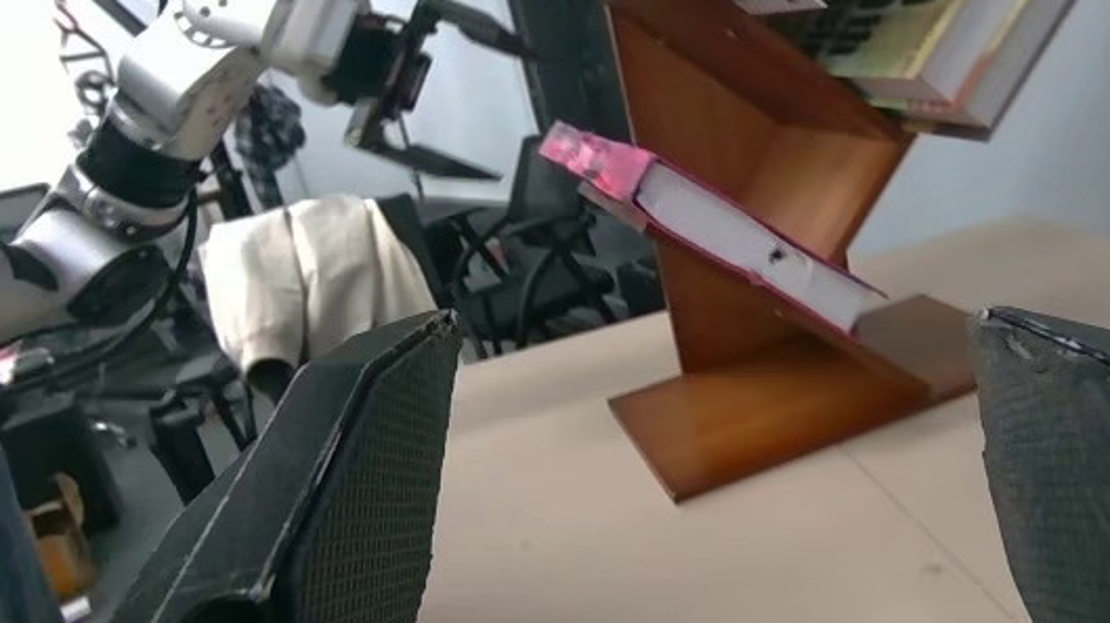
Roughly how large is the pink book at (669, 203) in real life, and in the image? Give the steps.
Physical size ~ 23.3 cm
Edges: (549, 135), (860, 313)
Apparent size = sqrt((860 - 549)**2 + (313 - 135)**2) = 358 px
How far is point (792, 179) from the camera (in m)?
0.602
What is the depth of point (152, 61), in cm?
45.9
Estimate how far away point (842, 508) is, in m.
0.472
